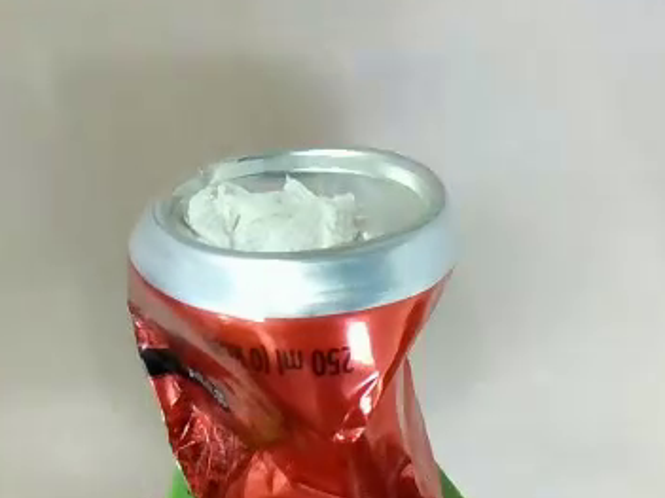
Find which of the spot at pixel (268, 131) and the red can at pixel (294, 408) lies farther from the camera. spot at pixel (268, 131)
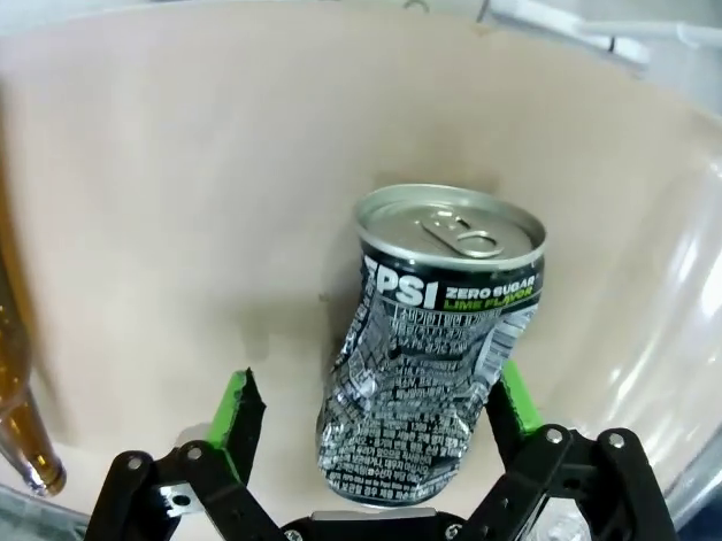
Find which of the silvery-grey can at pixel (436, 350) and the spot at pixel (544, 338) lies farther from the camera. spot at pixel (544, 338)
